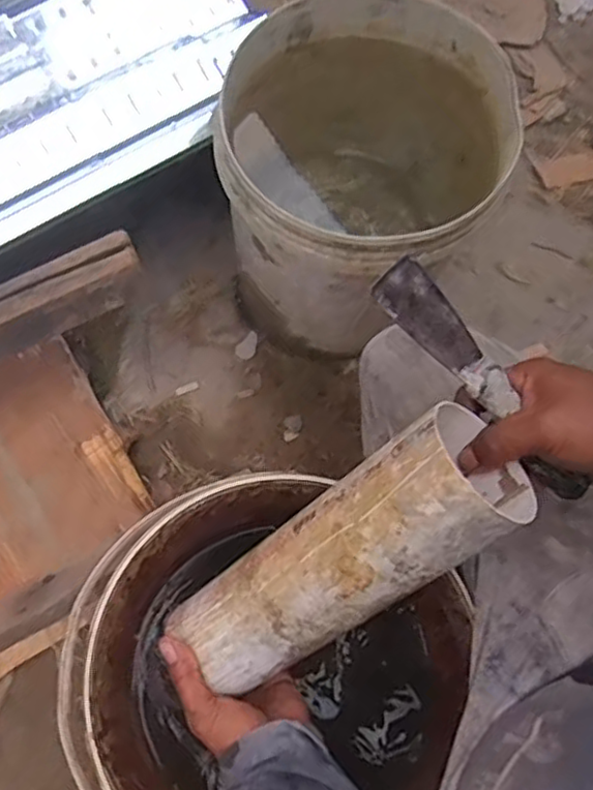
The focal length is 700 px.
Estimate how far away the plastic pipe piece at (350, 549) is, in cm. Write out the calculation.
Edge pixels: (217, 694), (513, 463)
Actual size across the view ≈ 26.4 cm
Apparent size = √((513 − 217)² + (694 − 463)²) = 375 px
Distance = focal length × actual size / apparent size = 700 × 26.4 / 375 = 49.3 cm
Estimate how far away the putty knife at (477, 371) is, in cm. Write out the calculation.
Edge pixels: (387, 270), (582, 496)
Actual size across the view ≈ 19.4 cm
Apparent size = √((582 − 387)² + (496 − 270)²) = 298 px
Distance = focal length × actual size / apparent size = 700 × 19.4 / 298 = 45.6 cm
